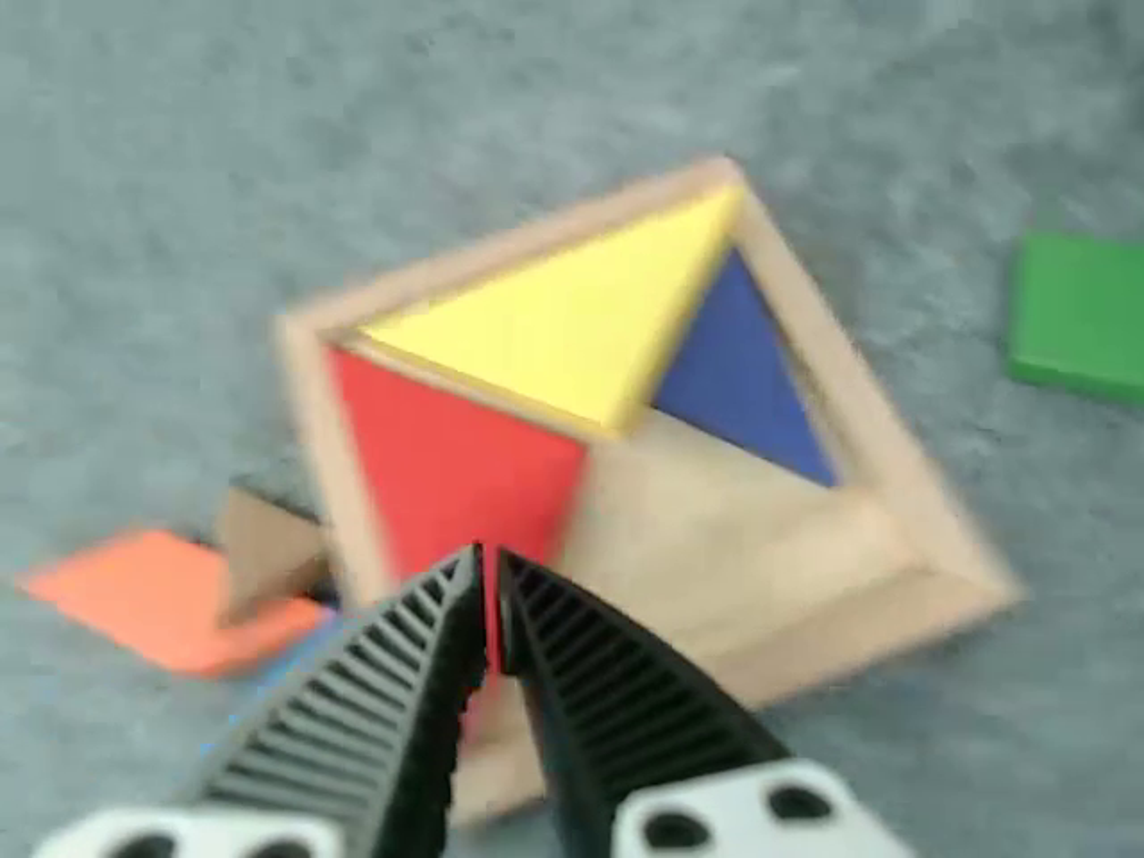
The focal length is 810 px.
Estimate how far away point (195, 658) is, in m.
0.170
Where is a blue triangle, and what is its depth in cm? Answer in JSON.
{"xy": [728, 385], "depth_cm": 17.9}
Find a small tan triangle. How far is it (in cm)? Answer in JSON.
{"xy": [276, 549], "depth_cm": 17.1}
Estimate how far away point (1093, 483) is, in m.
0.162
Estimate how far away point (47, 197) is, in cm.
24.0
